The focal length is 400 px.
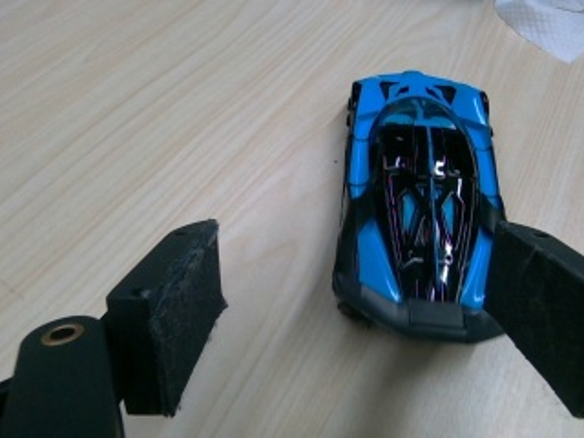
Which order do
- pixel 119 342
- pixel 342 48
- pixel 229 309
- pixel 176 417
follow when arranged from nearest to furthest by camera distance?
pixel 119 342
pixel 176 417
pixel 229 309
pixel 342 48

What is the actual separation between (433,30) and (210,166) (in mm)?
178

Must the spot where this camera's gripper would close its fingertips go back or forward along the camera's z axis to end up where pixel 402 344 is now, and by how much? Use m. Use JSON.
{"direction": "forward", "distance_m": 0.035}

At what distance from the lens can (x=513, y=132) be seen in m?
0.20

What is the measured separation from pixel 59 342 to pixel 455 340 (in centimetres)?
10.7

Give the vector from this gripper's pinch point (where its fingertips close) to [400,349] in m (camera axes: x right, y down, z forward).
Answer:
(0.023, 0.042, 0.034)

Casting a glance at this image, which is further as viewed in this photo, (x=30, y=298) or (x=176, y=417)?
(x=30, y=298)

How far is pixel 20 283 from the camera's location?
6.84 inches

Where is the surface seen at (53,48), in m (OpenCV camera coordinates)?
(-0.156, -0.112, 0.270)

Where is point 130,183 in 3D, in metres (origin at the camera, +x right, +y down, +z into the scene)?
(-0.079, -0.018, 0.201)

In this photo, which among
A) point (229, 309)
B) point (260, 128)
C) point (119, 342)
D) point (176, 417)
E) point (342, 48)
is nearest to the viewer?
point (119, 342)

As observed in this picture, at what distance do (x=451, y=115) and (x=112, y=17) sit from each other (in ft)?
0.81

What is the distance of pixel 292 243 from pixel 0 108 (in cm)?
19.4

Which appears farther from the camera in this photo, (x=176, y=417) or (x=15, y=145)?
(x=15, y=145)

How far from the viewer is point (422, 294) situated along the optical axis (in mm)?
128

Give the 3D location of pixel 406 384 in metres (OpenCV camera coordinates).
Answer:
(0.041, 0.059, 0.140)

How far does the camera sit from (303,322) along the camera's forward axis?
0.510 feet

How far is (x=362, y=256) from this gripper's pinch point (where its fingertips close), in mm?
27

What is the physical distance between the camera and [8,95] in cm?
24.4

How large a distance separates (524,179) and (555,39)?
5.08 inches

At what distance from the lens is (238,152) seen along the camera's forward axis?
208 millimetres

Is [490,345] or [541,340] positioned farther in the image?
[490,345]

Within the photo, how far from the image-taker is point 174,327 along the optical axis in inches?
2.87

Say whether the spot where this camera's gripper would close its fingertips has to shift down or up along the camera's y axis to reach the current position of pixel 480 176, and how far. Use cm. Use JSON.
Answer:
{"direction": "up", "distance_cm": 2.5}

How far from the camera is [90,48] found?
0.878 feet

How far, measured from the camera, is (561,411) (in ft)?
0.43

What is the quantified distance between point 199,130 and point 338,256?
0.12m
